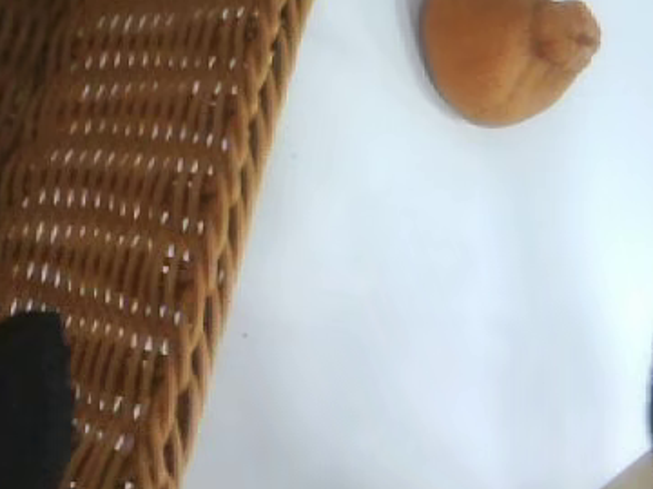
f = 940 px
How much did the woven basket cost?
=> The photo can't tell us what the basket cost.
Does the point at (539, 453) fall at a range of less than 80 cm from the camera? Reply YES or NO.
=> YES
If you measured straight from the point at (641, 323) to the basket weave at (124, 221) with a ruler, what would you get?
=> 44.0 cm
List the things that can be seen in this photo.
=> A brown wicker basket, a rounded orange-brown object with a knobby end, a white surface, dark parts at the left and right edges, and a bit of something beige in the bottom right corner.
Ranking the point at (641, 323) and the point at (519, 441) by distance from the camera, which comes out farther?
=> The point at (641, 323)
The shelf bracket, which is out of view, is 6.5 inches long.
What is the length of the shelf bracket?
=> The shelf bracket is 6.5 inches long.
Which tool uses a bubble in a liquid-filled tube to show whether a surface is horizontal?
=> A spirit level uses a bubble to show whether a surface is horizontal.
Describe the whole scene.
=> A brown wicker basket fills the left side of the view, next to a plain white surface. A rounded orange-brown object with a knobby end lies on the white surface near the top right. Dark parts, probably of the gripper, show at the left and right edges.
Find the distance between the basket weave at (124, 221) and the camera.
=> 25.6 cm
